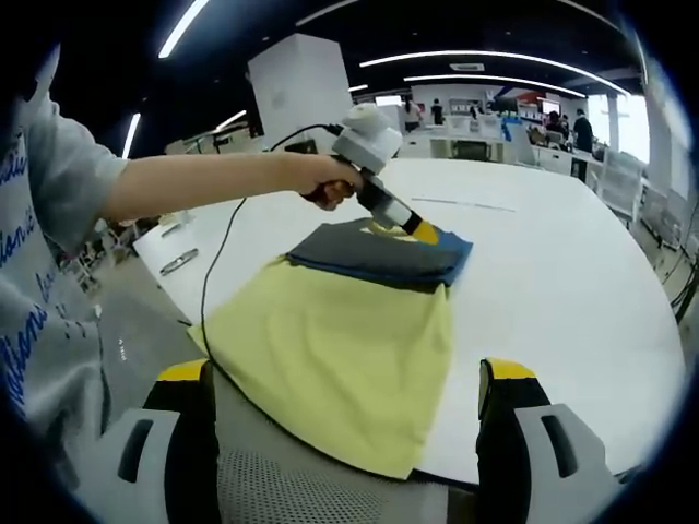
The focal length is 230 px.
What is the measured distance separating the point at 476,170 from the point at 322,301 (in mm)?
835

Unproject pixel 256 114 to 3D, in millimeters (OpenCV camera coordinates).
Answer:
(-1405, -2319, 2877)

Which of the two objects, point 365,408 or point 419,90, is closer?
point 365,408

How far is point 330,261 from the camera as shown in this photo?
0.406 meters

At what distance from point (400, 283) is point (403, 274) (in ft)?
0.047

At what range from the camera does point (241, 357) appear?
26.4 centimetres

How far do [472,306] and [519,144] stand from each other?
2103mm

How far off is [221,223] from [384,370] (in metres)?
0.820

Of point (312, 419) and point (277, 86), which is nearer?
point (312, 419)

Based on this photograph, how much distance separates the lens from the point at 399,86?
4.984m

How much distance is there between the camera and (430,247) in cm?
38.3

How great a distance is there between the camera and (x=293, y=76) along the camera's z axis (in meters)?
2.382

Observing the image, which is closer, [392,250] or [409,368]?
[409,368]

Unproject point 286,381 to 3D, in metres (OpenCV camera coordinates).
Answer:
(-0.066, 0.133, 0.227)

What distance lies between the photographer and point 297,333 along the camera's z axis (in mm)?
286

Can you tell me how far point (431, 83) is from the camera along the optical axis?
4.758 meters

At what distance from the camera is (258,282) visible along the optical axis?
1.326 feet

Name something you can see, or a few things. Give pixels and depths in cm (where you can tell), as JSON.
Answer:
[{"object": "yellow garment", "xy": [339, 349], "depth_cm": 25.4}, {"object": "white table", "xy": [568, 295]}]
